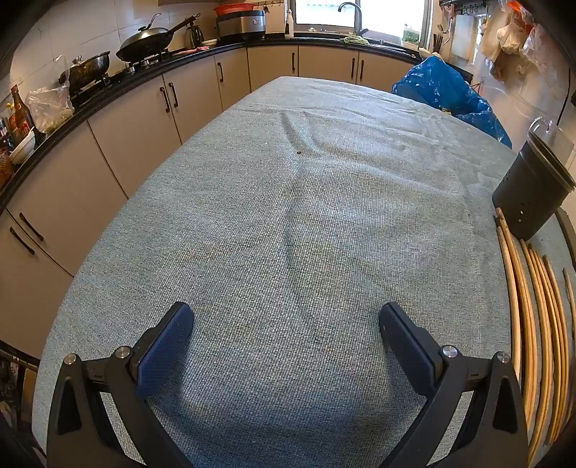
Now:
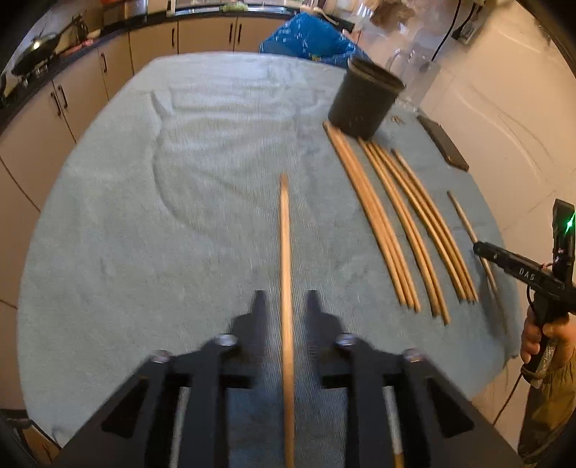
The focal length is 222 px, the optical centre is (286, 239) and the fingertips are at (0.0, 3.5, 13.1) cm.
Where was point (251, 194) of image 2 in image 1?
[428, 325]
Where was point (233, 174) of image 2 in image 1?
[407, 286]
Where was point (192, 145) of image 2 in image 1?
[349, 213]
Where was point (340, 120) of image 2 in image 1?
[507, 212]
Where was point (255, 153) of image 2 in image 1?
[432, 253]
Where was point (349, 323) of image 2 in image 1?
out of view
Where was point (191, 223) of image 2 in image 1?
[341, 366]
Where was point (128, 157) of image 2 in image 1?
[247, 205]
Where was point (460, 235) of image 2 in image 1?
out of view
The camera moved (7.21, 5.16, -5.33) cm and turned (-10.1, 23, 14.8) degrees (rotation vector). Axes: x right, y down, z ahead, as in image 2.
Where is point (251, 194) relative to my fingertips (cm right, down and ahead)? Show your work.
Same point in image 1: (428, 325)
Lens distortion: too large to triangulate
Estimated depth ≈ 18.5 cm
Right of the camera ≈ -3.0 cm
Down from the camera ≈ -3.9 cm
From the fingertips = (right, down, depth) - fingertips = (-3.0, -3.9, 18.5) - (0.0, 3.5, 13.1) = (-3.0, -7.4, 5.4) cm
Is that point where the fingertips would close? no
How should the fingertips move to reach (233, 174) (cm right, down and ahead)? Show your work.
Same point in image 1: (407, 286)
Lens distortion: too large to triangulate
Estimated depth ≈ 19.2 cm
Right of the camera ≈ -4.8 cm
Down from the camera ≈ -5.9 cm
From the fingertips = (right, down, depth) - fingertips = (-4.8, -5.9, 19.2) - (0.0, 3.5, 13.1) = (-4.8, -9.4, 6.1) cm
Is that point where the fingertips would close? no
